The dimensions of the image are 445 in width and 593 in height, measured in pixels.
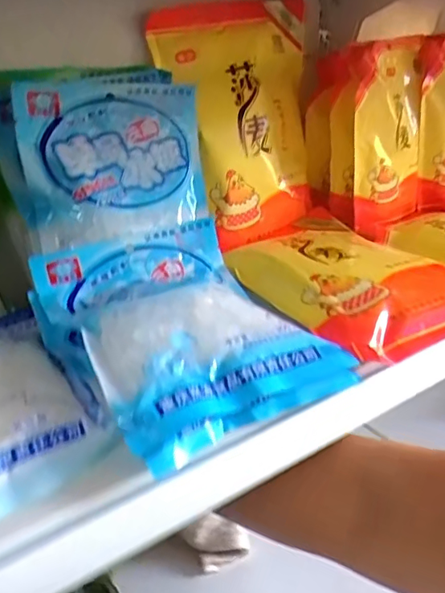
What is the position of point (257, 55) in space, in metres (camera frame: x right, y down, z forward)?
(0.038, -0.261, 0.567)

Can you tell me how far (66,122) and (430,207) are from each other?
0.45m

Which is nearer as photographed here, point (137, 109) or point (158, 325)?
point (158, 325)

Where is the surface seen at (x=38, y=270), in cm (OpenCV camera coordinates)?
(-14.6, -2.1, 41.7)

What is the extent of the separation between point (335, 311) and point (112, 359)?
0.17 metres

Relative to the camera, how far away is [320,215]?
2.043 feet

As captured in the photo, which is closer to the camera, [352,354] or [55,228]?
[352,354]

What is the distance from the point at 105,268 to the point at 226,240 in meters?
0.18

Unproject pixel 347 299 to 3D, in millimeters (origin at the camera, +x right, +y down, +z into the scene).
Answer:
(95, 2, 397)

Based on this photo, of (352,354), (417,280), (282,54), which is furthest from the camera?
(282,54)

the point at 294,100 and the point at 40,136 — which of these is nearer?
the point at 40,136

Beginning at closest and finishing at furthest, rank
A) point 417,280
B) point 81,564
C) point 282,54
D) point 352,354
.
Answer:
point 81,564 < point 352,354 < point 417,280 < point 282,54

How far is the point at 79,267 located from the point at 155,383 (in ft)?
0.56

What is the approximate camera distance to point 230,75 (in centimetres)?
56.2

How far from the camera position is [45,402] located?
0.32 meters

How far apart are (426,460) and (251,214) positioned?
1.123 feet

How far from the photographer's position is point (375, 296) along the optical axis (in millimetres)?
394

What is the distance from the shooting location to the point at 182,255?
0.47m

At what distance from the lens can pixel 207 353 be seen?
1.056 feet

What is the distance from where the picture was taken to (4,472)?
0.28 m

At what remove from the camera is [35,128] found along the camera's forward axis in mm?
428

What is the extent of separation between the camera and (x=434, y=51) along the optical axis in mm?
634

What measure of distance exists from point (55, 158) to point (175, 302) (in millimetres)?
169
